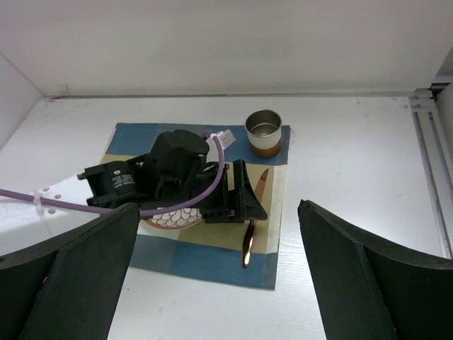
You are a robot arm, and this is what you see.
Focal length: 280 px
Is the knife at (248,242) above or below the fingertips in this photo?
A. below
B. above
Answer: A.
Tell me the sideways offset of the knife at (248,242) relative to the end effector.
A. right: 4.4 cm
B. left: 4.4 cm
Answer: A.
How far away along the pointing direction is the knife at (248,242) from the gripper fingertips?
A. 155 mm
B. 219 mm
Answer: A.
